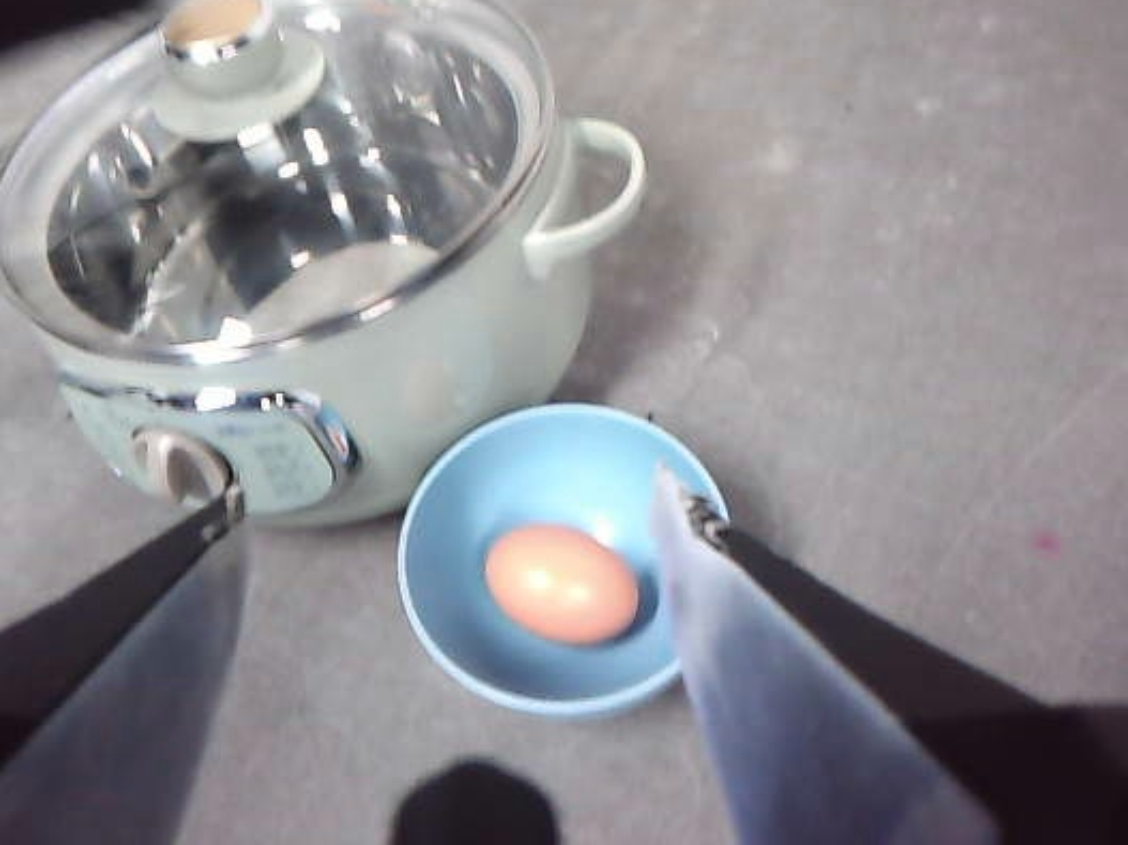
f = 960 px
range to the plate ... 356 millimeters
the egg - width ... 57 millimeters
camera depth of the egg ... 357 millimeters
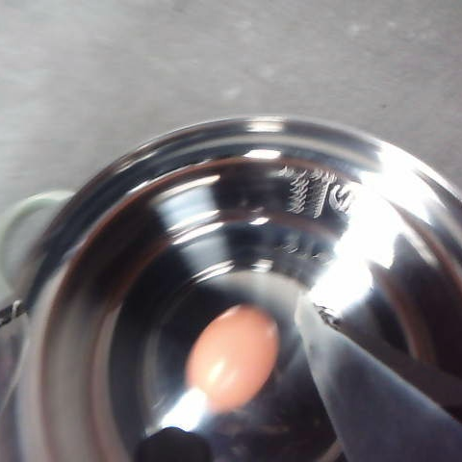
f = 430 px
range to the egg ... 231 millimeters
